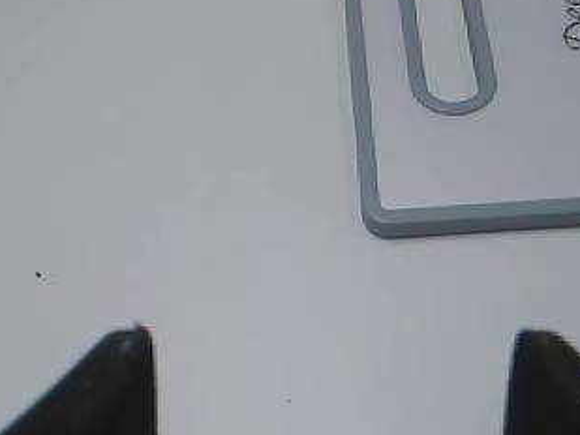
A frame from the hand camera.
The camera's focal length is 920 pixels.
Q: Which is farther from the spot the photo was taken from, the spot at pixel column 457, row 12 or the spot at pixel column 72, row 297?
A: Looks like the spot at pixel column 457, row 12.
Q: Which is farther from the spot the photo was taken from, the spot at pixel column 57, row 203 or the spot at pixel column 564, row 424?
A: Looks like the spot at pixel column 57, row 203.
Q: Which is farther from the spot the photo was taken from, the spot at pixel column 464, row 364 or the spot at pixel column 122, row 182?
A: Looks like the spot at pixel column 122, row 182.
